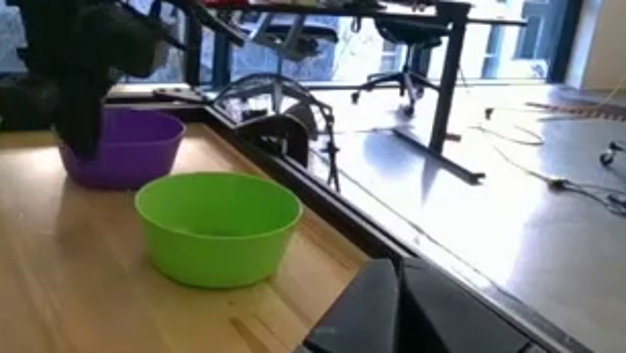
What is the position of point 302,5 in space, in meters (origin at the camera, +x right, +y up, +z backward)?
(-0.036, 0.667, -2.572)

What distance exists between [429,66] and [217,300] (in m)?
4.218

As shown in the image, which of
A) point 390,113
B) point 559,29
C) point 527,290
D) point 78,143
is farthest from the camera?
point 559,29

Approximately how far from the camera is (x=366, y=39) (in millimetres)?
4205

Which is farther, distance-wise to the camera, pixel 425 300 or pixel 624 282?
pixel 624 282

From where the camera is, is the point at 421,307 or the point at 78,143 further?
the point at 78,143

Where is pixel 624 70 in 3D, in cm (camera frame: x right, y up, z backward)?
(255.3, 86.6, -527.5)

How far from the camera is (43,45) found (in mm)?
491

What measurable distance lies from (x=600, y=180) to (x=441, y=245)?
136.3 cm

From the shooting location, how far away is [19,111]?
0.457 metres

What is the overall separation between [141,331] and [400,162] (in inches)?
121.32

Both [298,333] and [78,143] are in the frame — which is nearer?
[298,333]

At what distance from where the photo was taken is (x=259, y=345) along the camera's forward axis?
0.402 metres

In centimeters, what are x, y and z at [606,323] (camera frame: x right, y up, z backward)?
(97.8, -48.8, -215.4)

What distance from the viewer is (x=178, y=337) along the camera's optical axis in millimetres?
401

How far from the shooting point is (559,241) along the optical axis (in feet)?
8.935

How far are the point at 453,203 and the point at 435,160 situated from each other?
1.808ft

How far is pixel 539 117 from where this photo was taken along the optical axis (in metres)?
4.567

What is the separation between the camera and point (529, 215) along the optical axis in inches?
117.11

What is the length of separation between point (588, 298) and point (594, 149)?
1.913m

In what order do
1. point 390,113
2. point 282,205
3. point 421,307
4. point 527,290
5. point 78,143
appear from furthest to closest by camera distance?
point 390,113 > point 527,290 > point 78,143 > point 282,205 > point 421,307

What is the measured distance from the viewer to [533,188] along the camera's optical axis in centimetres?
329.8

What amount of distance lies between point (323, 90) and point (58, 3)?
145.85 inches
